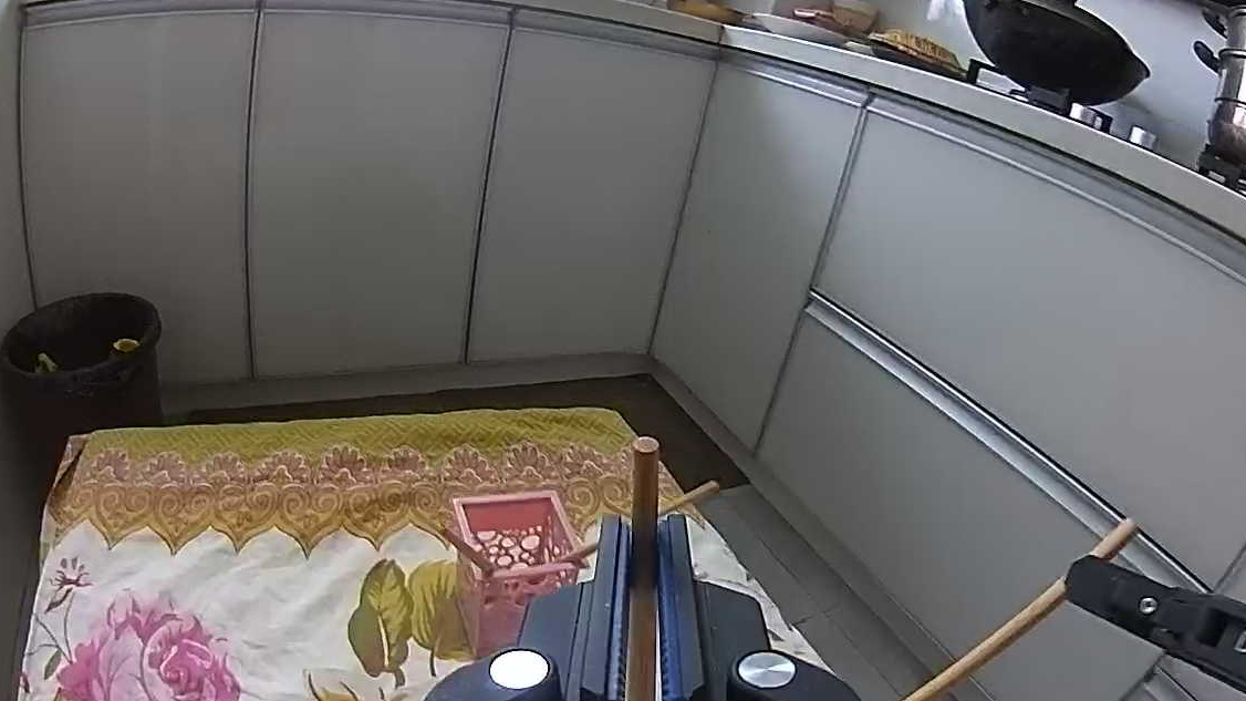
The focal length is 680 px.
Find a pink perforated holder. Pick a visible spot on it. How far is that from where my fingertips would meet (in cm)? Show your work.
Where the fingertips would meet: at (647, 548), depth ≈ 13.1 cm
Pink perforated holder: at (522, 533), depth ≈ 47.9 cm
Ahead = object depth - fingertip depth = 47.9 - 13.1 = 34.8 cm
Right of the fingertips ≈ -9.1 cm
Down from the fingertips ≈ 8.3 cm
Straight-line distance = sqrt(ahead^2 + right^2 + down^2) = sqrt(34.8^2 + (-9.1)^2 + 8.3^2) = 36.9 cm
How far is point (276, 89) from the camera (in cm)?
84.9
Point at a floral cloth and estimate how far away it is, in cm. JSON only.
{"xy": [227, 577], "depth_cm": 44.6}
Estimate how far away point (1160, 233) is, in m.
0.564
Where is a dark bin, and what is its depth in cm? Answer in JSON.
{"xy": [97, 388], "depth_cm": 64.6}
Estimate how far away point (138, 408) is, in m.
0.733
